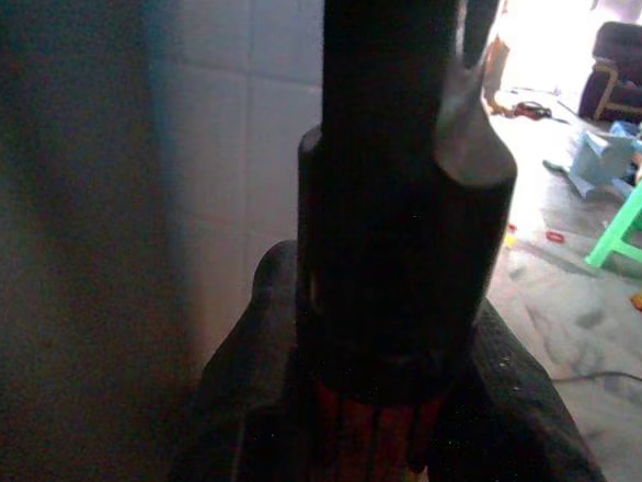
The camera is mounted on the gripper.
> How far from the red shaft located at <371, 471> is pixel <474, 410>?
I get 21 mm.
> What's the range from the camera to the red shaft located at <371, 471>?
Depth: 70 mm.
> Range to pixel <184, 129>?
Its depth is about 639 mm.
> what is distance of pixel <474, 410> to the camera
Its depth is about 60 mm.
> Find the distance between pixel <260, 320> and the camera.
It's 68 mm away.
